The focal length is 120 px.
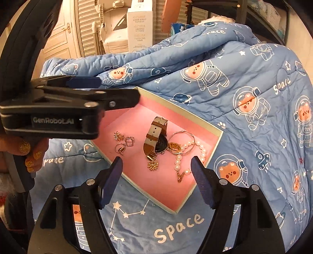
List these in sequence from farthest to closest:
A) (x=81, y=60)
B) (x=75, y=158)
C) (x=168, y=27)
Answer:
(x=168, y=27)
(x=81, y=60)
(x=75, y=158)

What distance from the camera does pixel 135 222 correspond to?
0.422 feet

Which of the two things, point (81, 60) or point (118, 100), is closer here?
point (118, 100)

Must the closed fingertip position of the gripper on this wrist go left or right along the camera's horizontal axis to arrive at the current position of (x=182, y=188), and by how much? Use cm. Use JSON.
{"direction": "right", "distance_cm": 3.9}

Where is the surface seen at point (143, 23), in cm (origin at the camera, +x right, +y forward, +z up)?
(-5.4, 38.4, 44.8)

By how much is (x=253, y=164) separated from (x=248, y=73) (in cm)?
19.7

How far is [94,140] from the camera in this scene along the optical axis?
215mm

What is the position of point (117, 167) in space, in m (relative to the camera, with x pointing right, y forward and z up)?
(-0.034, 0.097, -0.036)

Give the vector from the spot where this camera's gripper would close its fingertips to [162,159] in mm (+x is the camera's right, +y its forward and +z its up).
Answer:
(9, 70, -21)

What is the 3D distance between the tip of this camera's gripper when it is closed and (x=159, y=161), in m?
0.071

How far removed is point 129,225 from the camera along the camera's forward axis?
0.124 metres

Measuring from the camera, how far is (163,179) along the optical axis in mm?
175

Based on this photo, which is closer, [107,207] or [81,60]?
[107,207]

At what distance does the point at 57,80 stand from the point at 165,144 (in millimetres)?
195

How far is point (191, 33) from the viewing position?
29.8 cm

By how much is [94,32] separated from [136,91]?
4.192 ft

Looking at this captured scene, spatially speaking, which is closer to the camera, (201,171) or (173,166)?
(201,171)

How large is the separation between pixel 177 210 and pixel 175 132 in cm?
15.2

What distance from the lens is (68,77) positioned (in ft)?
0.383

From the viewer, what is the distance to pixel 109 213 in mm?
133

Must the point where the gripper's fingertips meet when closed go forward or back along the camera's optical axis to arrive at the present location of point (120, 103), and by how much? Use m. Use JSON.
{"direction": "back", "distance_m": 0.035}

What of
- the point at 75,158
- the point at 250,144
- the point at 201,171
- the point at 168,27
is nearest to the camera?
the point at 201,171

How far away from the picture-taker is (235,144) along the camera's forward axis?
217 millimetres

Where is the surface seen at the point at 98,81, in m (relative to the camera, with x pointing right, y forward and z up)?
(-0.093, 0.167, 0.071)

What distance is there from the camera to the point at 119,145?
0.214 meters

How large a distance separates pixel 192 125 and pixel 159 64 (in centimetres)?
17.7

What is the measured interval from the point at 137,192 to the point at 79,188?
0.379 ft
